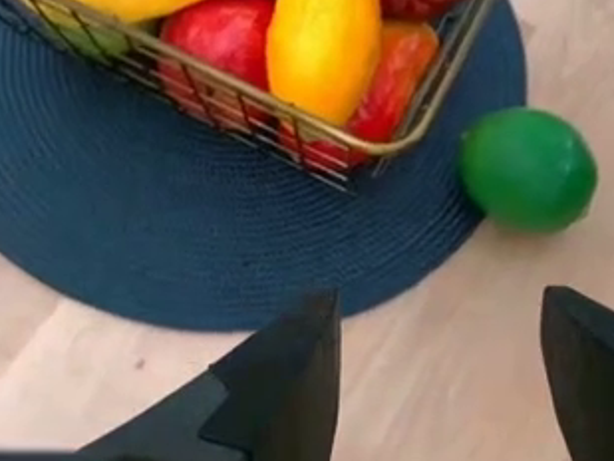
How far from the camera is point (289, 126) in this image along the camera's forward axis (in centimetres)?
31.6

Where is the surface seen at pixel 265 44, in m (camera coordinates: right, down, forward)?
(-0.021, -0.095, 0.330)

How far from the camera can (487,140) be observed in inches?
13.62

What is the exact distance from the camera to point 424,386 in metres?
0.35

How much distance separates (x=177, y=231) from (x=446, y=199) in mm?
160

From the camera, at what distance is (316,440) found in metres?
0.09

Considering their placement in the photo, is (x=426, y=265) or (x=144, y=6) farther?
(x=426, y=265)

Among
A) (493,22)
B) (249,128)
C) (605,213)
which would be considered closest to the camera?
(249,128)

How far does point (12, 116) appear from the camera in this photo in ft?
1.30

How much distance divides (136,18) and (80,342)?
17.0 cm

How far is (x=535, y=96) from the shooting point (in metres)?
0.42

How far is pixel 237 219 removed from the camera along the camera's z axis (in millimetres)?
381

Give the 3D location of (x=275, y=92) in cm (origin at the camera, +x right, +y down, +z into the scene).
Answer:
(-1.4, -6.4, 29.9)

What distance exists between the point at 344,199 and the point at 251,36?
0.366ft

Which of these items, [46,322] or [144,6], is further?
[46,322]

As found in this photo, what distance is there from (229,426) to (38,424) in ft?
1.04

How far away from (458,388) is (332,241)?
0.11m

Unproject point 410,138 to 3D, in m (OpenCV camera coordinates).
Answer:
(0.044, -0.039, 0.265)

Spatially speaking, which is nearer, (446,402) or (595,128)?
(446,402)

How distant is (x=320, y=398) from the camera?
0.287 feet

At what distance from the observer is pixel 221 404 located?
67 mm

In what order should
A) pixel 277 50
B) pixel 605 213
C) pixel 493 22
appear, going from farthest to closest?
pixel 493 22
pixel 605 213
pixel 277 50

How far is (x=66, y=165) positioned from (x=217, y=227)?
0.310 feet
